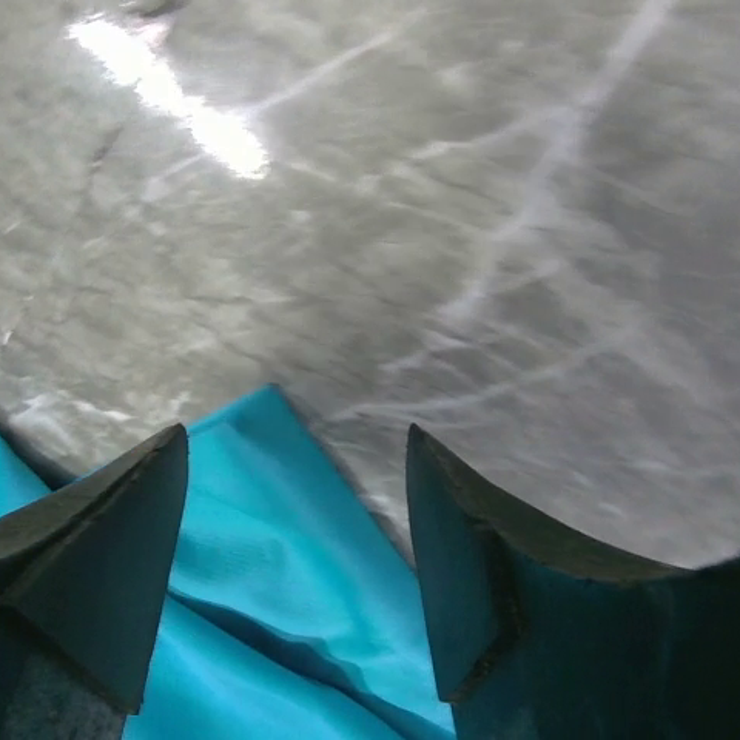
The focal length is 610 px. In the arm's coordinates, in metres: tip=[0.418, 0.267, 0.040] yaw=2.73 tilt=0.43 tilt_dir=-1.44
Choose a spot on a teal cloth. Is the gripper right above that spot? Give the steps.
Teal cloth: at (292, 635)
Going straight down, the gripper lands at: (315, 396)
Offset right in the image ≈ -0.008 m
Offset up in the image ≈ -0.093 m
Image right, in the arm's axes = (cos(yaw), sin(yaw)) = (cos(2.73), sin(2.73)) = (-0.916, 0.400)
Image up, in the arm's axes = (-sin(yaw), cos(yaw)) = (-0.400, -0.916)
Move = offset right × image right + offset up × image up = -0.008 × (-0.916, 0.400) + (-0.093) × (-0.400, -0.916) = (0.045, 0.082) m
Target = tip + move = (0.418, 0.267) + (0.045, 0.082) = (0.463, 0.349) m
Length of the move = √(0.045² + 0.082²) = 0.094 m
Lined up (within 0.02 m)? 0.094 ≥ 0.02, so no
